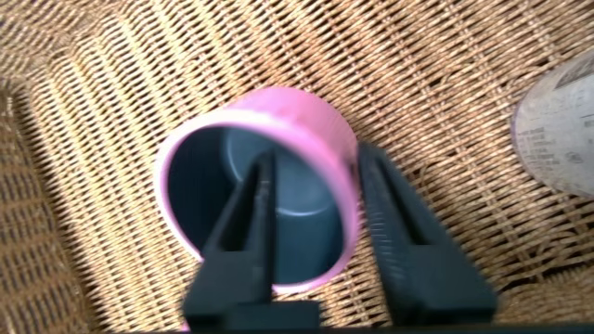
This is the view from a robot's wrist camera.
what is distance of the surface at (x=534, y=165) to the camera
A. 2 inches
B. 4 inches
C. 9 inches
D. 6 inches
D
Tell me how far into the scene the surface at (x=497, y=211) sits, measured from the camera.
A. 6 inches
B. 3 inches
A
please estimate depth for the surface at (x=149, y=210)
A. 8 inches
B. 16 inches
A
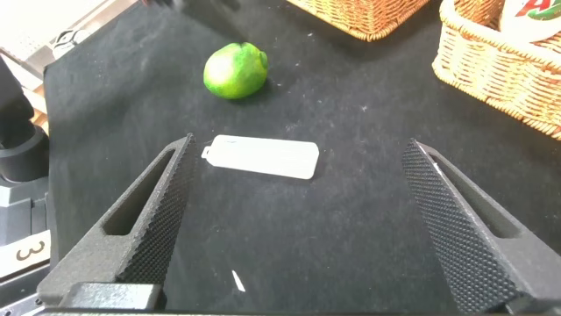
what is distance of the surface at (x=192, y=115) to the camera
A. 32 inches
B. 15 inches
B
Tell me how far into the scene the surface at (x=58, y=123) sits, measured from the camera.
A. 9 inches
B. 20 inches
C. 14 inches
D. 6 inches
B
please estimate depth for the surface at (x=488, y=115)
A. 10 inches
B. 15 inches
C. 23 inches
A
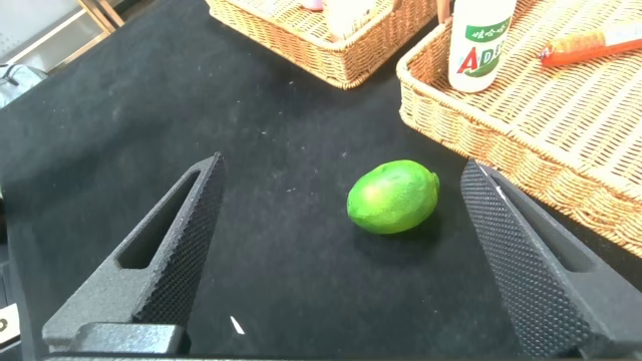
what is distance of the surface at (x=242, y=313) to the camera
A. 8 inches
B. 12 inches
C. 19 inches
B
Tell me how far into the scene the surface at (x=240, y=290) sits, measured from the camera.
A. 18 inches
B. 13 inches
B
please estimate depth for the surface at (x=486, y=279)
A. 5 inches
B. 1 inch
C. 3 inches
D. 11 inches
D
